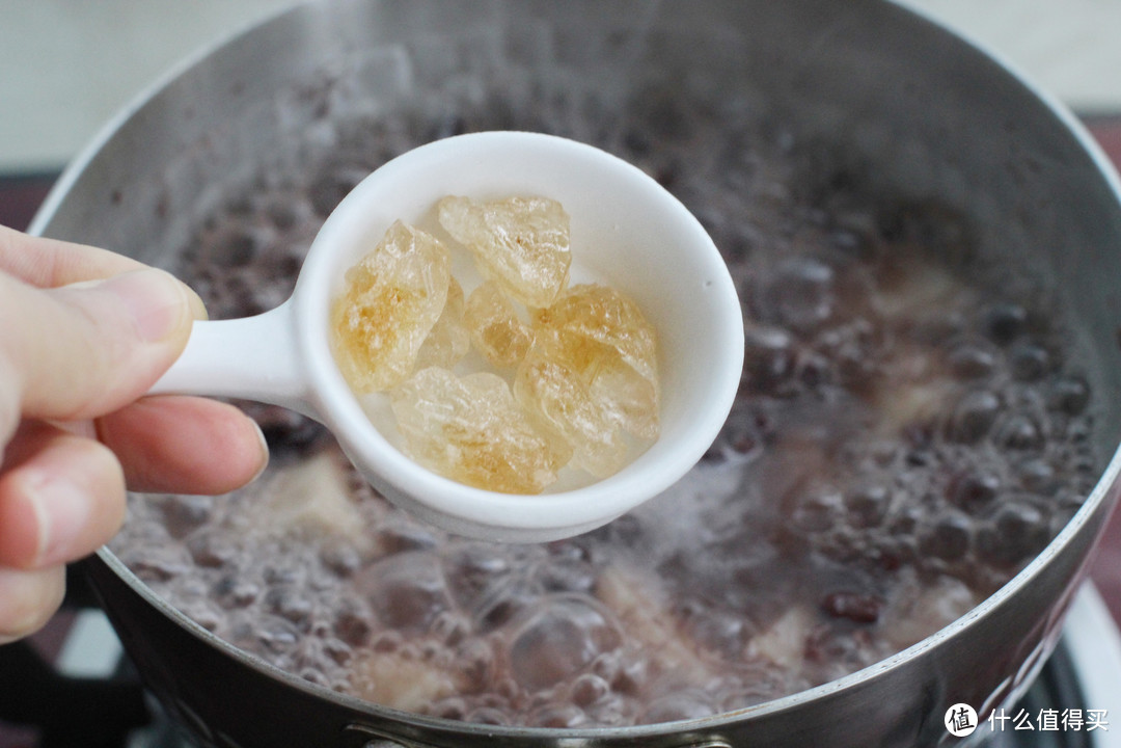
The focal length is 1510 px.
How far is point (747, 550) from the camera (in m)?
0.31
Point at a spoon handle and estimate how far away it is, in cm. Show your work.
Position in the image: (241, 362)
Edges: (153, 384), (298, 357)
Apparent span = √((298 - 153)² + (384 - 357)²) = 147 px
Real span ≈ 2.3 cm
Depth = focal length × real span / apparent span = 1510 × 2.3 / 147 = 23.6 cm
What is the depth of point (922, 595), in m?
0.31
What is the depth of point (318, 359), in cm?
23.3
